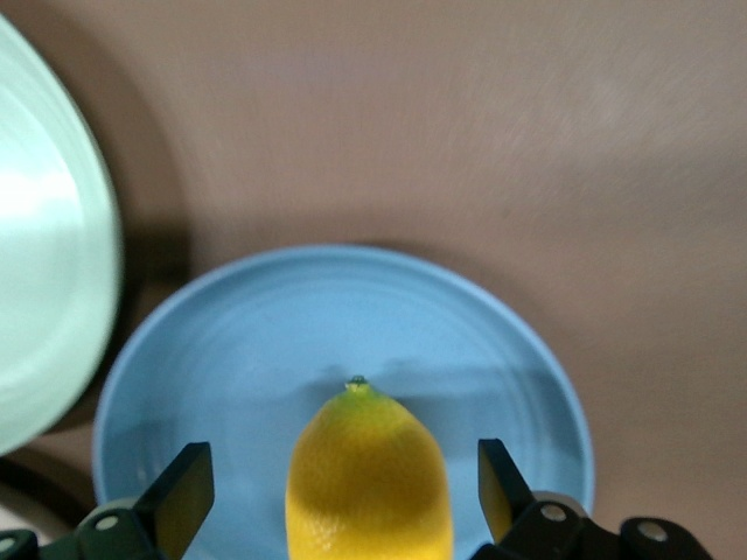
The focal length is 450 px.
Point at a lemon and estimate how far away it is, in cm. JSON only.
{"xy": [367, 490], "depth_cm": 14.1}
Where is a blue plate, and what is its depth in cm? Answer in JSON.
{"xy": [237, 361], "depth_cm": 19.0}
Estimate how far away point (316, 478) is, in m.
0.148
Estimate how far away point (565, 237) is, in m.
0.180
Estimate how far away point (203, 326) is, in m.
0.180
